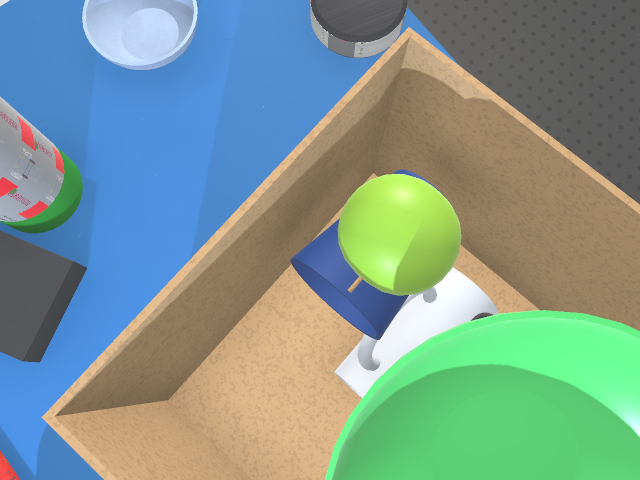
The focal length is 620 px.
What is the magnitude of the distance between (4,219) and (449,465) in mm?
371

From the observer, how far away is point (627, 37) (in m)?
1.613

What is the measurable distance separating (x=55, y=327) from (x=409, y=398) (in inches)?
12.63

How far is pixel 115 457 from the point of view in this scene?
0.960 ft

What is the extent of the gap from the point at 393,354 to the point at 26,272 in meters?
0.290

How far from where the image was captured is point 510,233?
426 mm

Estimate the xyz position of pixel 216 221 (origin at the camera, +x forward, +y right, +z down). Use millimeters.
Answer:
(525, -88, -16)

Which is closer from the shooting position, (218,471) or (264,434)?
(218,471)

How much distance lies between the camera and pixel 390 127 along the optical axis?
429mm

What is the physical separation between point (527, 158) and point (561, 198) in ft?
0.102

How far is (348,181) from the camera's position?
46.4cm

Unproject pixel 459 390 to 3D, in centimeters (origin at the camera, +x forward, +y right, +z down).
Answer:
(31.8, 7.2, 7.8)

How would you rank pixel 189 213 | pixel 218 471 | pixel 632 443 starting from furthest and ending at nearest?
1. pixel 189 213
2. pixel 218 471
3. pixel 632 443

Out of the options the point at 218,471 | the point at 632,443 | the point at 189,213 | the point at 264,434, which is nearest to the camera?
the point at 632,443

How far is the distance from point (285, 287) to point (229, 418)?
113mm

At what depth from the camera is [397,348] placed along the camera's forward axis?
43.6 cm

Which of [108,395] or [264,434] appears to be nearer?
[108,395]

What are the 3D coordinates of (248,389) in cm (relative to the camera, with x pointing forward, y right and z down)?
(49.1, -5.7, 11.9)

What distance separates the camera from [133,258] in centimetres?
51.7

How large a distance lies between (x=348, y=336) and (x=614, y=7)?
1528 millimetres

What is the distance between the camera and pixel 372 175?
53.1cm

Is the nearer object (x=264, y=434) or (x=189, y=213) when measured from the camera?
(x=264, y=434)

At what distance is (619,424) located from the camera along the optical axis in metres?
0.314
